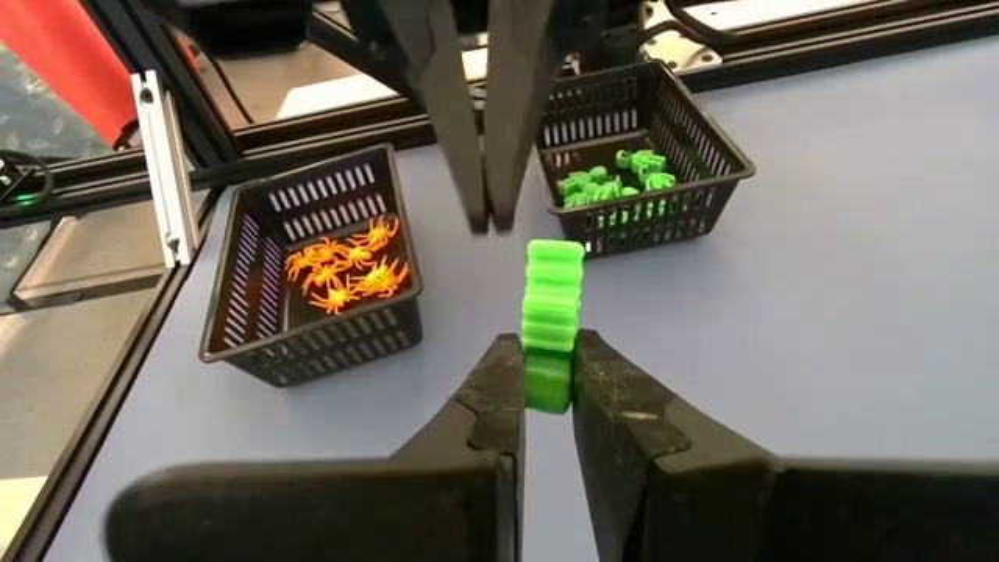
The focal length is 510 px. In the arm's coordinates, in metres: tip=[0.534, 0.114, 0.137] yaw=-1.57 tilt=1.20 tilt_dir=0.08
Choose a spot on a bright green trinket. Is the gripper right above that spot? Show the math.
Bright green trinket: at (553, 289)
Where the gripper would land: (546, 363)
Gap right in the image ~ 0.004 m
Gap up in the image ~ 0.003 m
Image right, in the arm's axes = (cos(yaw), sin(yaw)) = (cos(-1.57), sin(-1.57)) = (0.001, -1.000)
Image up, in the arm's axes = (-sin(yaw), cos(yaw)) = (1.000, 0.001)
Move = gap right * image right + gap up * image up = 0.004 * (0.001, -1.000) + 0.003 * (1.000, 0.001) = (0.003, -0.004) m
Goal = tip + move = (0.534, 0.114) + (0.003, -0.004) = (0.537, 0.110) m
Distance to move = sqrt(0.003**2 + (-0.004)**2) = 0.005 m
Lined up (within 0.02 m)? 0.005 < 0.02, so yes
